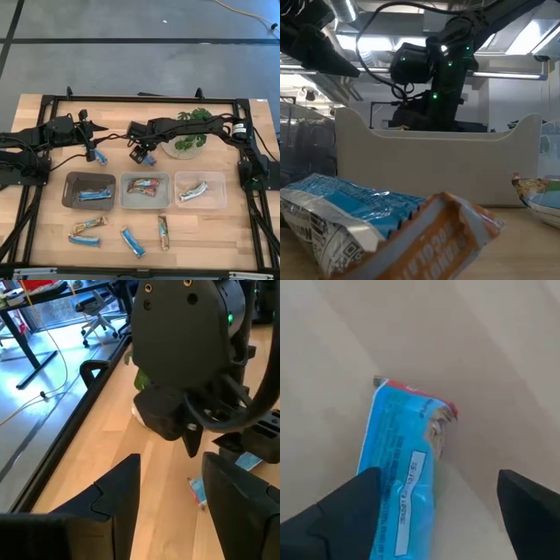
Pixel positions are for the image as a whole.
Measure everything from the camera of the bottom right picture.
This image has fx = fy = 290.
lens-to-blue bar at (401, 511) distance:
10.4 cm
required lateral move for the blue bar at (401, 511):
left
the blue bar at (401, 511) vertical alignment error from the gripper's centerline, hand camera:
down by 0.6 cm
